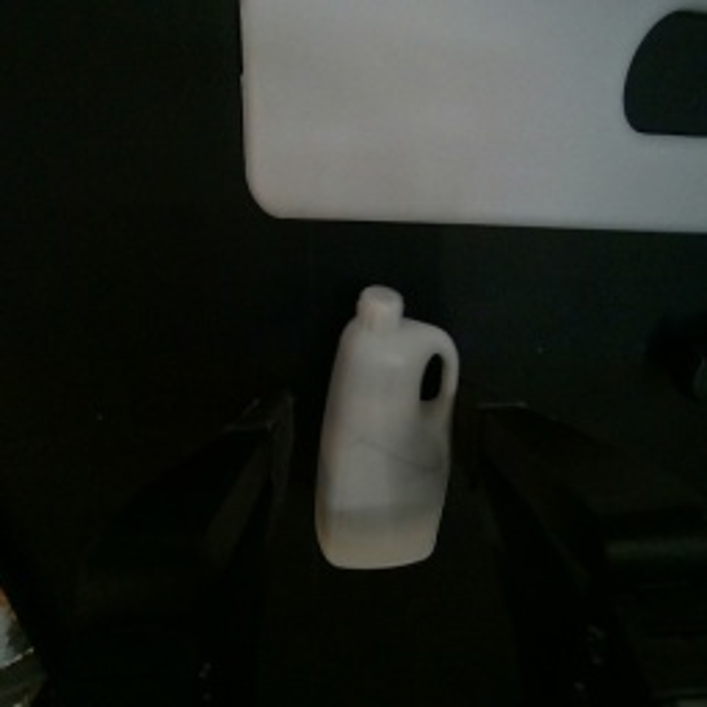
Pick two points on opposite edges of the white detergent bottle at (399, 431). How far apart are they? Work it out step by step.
Real size ≈ 3.8 cm
Edge pixels: (325, 424), (449, 436)
Apparent size = √((449 − 325)² + (436 − 424)²) = 125 px
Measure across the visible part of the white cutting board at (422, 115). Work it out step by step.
Real size ≈ 10.4 cm
Edge pixels: (247, 115), (622, 115)
Apparent size = 622 − 247 = 375 px
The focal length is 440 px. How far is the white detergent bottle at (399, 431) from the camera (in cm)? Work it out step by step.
Depth = focal length × real size / apparent size = 440 × 3.8 / 125 = 13.4 cm
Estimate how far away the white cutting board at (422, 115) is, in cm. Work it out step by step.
Depth = focal length × real size / apparent size = 440 × 10.4 / 375 = 12.2 cm
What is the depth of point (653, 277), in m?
0.15
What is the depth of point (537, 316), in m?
0.15
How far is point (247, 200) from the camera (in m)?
0.12
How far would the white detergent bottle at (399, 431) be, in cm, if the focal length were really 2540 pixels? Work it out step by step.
Depth = focal length × real size / apparent size = 2540 × 3.8 / 125 = 77.2 cm
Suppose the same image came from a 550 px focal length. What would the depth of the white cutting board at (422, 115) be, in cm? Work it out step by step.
Depth = focal length × real size / apparent size = 550 × 10.4 / 375 = 15.3 cm
